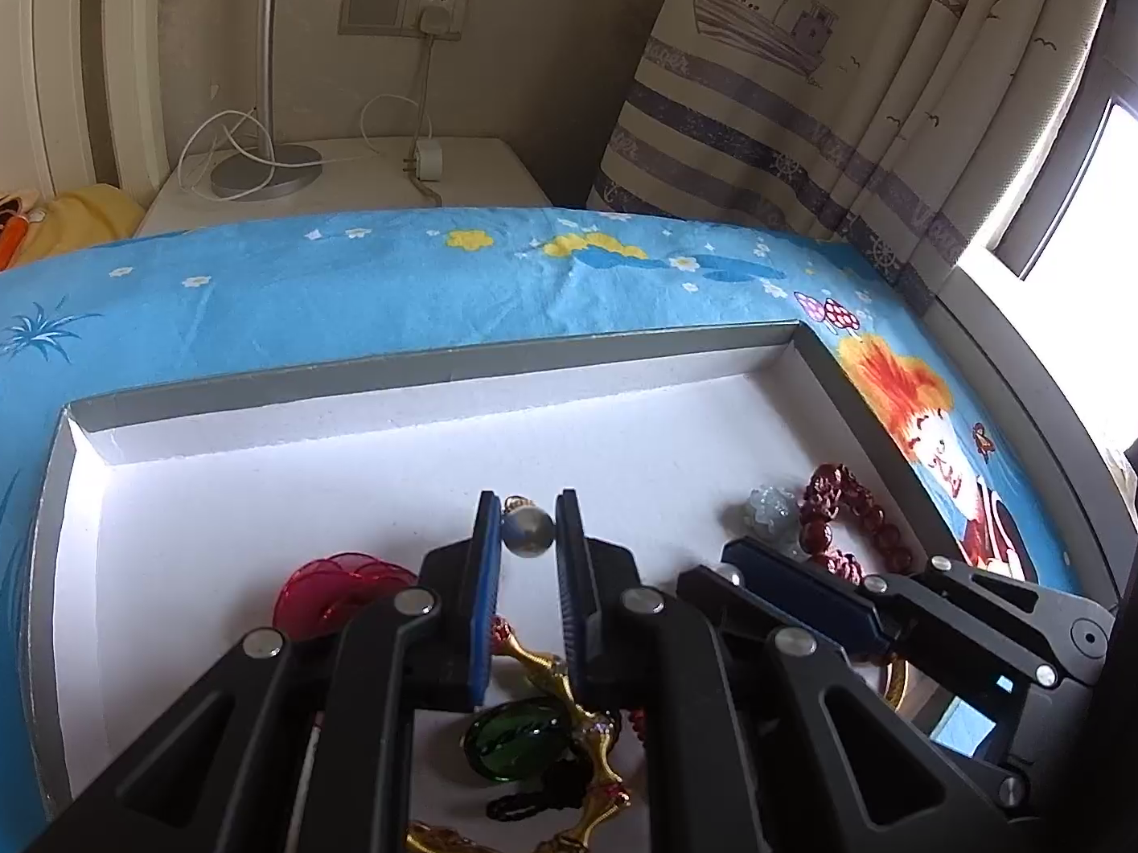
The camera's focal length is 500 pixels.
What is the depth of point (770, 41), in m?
0.38
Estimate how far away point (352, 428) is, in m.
0.15
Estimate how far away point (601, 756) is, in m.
0.09
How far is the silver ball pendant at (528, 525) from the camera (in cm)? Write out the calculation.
True span ≈ 1.5 cm
Edges: (520, 557), (534, 503)
Span in the image = √((534 − 520)² + (557 − 503)²) = 56 px
Depth = focal length × true span ÷ span in the image = 500 × 1.5 ÷ 56 = 13.4 cm
